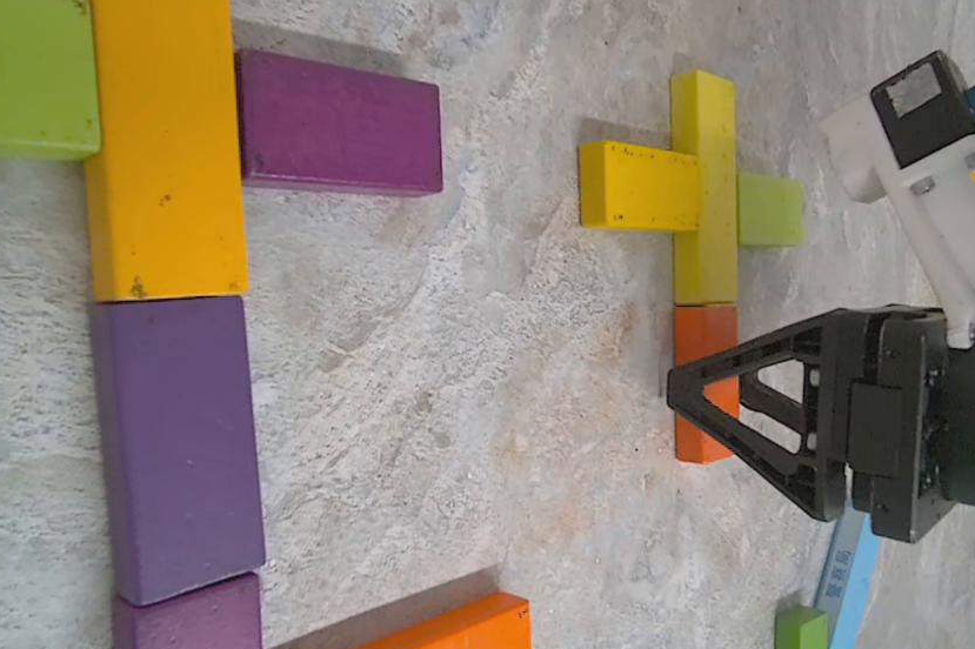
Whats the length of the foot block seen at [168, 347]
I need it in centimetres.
About 5.8cm

